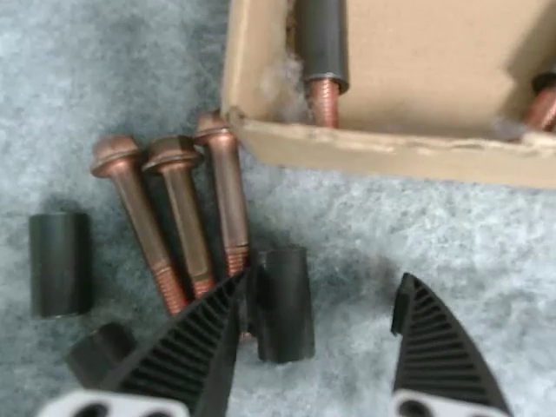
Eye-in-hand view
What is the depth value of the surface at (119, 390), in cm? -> 7.5
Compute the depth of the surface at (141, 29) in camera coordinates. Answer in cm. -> 15.3
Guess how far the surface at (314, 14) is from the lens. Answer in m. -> 0.129
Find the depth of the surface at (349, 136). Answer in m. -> 0.091
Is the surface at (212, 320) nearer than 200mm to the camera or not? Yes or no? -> Yes.
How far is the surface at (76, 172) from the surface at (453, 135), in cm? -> 13.7
